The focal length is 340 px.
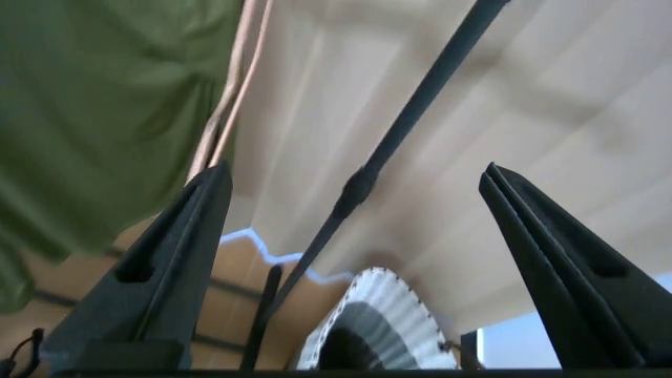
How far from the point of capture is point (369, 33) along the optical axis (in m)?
0.53

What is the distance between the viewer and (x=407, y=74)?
58.2 centimetres

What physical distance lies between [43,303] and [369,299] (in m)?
0.84

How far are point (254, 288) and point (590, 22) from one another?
100.6 centimetres

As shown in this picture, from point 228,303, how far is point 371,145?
2.133ft

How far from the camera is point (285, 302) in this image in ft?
3.51

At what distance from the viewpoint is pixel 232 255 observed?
1.09 meters

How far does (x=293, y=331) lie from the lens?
1.03 m

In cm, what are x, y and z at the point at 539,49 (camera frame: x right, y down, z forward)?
(32.1, -21.8, 52.1)

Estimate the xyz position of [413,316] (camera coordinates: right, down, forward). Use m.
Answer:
(0.191, 0.295, 0.799)

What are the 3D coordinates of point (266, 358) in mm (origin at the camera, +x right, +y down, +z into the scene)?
(-186, 478, 970)

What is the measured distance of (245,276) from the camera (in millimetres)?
1071

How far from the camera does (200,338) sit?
958 millimetres

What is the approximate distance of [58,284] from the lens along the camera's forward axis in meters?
0.90

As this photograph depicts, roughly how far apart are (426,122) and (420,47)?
16.1 cm

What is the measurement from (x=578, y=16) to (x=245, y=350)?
1.05m

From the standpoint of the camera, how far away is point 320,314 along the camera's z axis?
1.09m

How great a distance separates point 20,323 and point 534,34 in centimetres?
126.6
